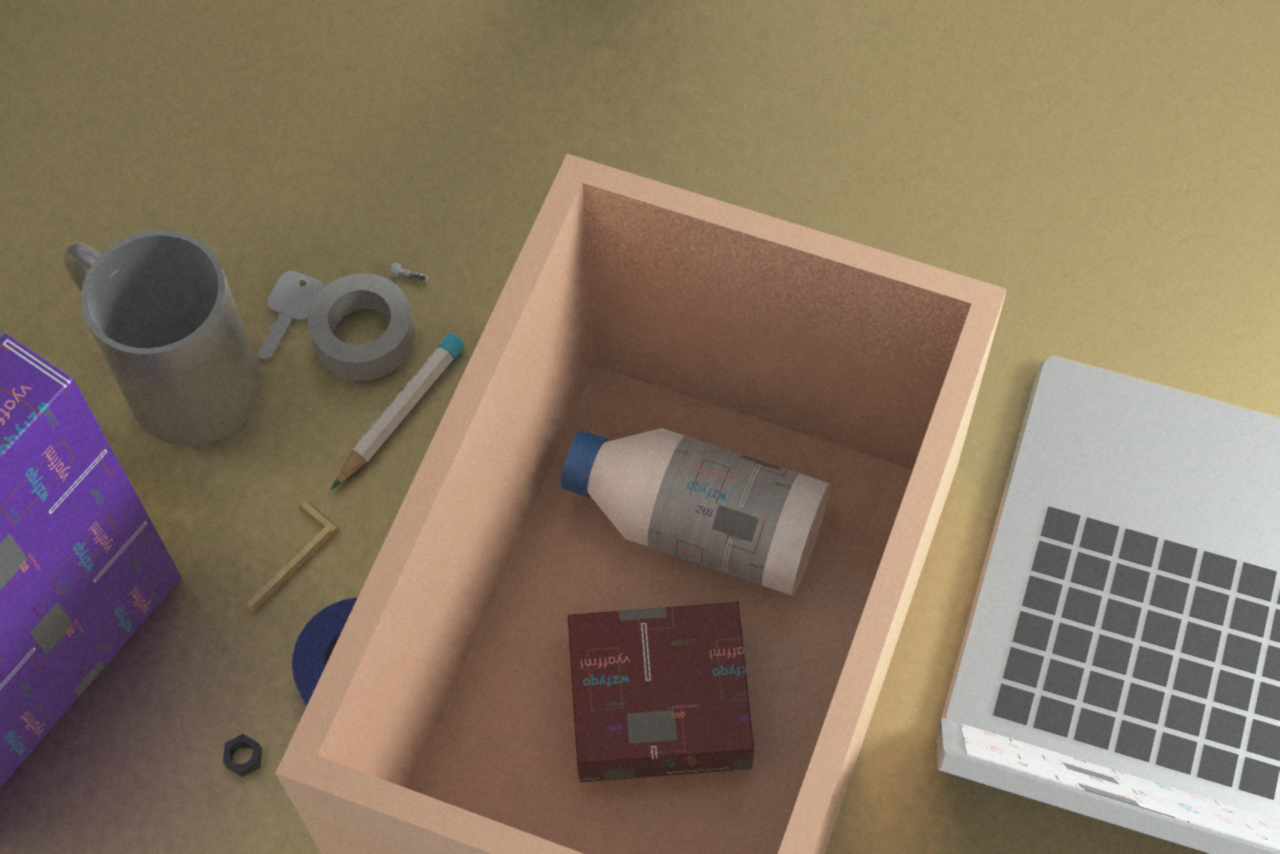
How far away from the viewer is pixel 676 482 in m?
0.961

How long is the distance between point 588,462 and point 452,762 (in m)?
0.153

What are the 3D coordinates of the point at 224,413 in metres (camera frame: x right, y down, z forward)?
(-0.205, -0.007, 1.023)

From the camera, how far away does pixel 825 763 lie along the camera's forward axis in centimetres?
78.3

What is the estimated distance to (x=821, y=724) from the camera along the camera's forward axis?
0.964m

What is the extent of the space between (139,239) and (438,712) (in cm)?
26.5

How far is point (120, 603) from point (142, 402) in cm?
10.2

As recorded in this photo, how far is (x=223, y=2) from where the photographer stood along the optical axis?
1.164 metres

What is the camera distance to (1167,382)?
1.046m

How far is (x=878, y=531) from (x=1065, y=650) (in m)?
0.106

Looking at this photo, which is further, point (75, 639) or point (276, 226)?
point (276, 226)

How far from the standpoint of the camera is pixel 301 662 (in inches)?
37.99

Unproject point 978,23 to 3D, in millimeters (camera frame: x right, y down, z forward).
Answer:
(188, -224, 1150)

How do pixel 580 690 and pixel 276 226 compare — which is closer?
pixel 580 690

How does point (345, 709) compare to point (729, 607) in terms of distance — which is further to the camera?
point (729, 607)

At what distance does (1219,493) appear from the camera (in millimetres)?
1005

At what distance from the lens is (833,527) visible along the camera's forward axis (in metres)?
1.010
